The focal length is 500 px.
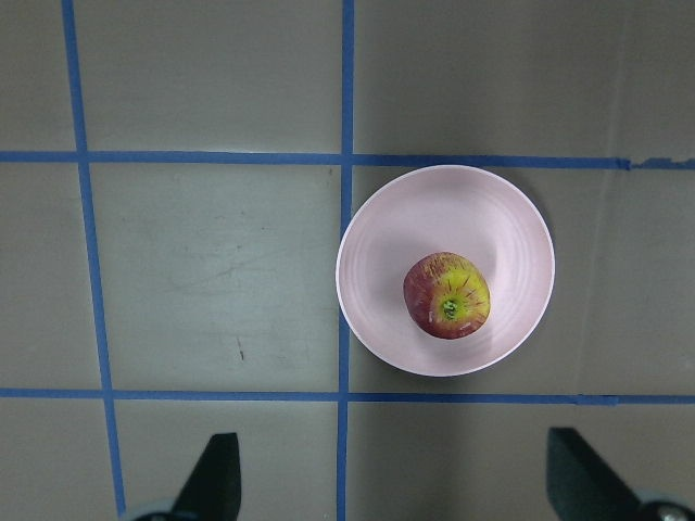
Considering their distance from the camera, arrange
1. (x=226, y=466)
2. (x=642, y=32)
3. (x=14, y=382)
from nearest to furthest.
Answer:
(x=226, y=466), (x=642, y=32), (x=14, y=382)

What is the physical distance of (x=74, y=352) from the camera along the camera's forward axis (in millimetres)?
503

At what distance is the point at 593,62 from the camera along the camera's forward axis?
0.437 meters

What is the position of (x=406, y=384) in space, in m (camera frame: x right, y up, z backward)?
(0.056, -0.128, -0.513)

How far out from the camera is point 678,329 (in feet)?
1.635

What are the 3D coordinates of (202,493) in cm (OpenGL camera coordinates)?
(-3.4, -5.4, -11.5)

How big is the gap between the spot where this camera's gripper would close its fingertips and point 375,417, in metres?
0.377

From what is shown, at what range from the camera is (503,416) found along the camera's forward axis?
52.2cm

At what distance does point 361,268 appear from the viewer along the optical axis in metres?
0.475

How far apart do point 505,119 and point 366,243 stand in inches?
6.57

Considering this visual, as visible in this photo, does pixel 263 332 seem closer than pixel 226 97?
No

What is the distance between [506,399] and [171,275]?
0.359m

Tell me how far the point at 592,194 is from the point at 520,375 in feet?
0.624

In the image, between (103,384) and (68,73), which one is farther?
(103,384)

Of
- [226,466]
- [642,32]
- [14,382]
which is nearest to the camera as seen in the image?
[226,466]

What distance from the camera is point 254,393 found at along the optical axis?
1.691 ft

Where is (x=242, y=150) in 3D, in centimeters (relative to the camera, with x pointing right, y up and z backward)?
(-9.9, 9.9, -45.6)

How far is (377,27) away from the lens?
0.431 meters

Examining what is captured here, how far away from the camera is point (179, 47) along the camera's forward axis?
43.4cm

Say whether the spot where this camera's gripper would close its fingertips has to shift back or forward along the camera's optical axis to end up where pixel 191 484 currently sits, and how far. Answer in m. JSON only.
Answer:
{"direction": "back", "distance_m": 0.042}

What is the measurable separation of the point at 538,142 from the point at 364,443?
0.346m

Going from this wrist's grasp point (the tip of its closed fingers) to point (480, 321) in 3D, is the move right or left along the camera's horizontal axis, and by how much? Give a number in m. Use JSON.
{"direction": "right", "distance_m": 0.096}

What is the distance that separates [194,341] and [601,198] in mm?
413

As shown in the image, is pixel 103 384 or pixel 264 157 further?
pixel 103 384

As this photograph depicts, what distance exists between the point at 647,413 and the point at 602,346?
9.4 cm

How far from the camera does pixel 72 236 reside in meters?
0.474

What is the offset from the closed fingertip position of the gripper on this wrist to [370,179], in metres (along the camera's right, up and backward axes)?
(0.005, 0.132, -0.302)
